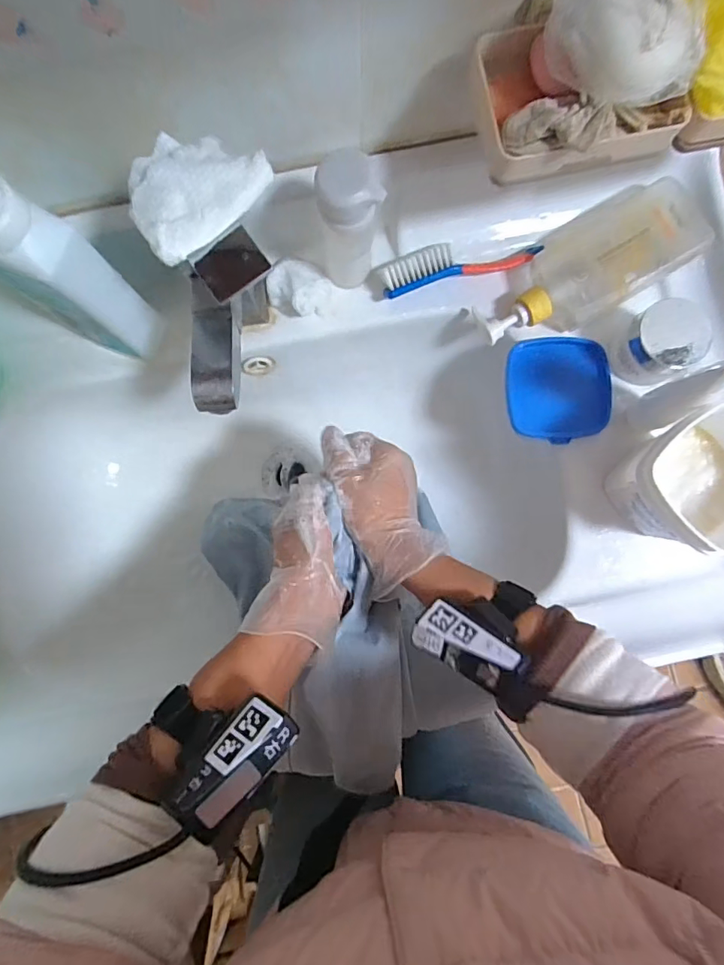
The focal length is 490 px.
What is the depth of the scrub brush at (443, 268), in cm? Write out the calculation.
Edges: (380, 285), (542, 245)
Real span parallel to the image plane ≈ 15.4 cm
Apparent span = √((542 - 380)² + (285 - 245)²) = 167 px
Depth = focal length · real span / apparent span = 490 · 15.4 / 167 = 45.2 cm
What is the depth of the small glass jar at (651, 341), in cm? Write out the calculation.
Edges: (613, 372), (707, 315)
Real span parallel to the image plane ≈ 9.9 cm
Apparent span = √((707 - 613)² + (372 - 315)²) = 110 px
Depth = focal length · real span / apparent span = 490 · 9.9 / 110 = 44.1 cm
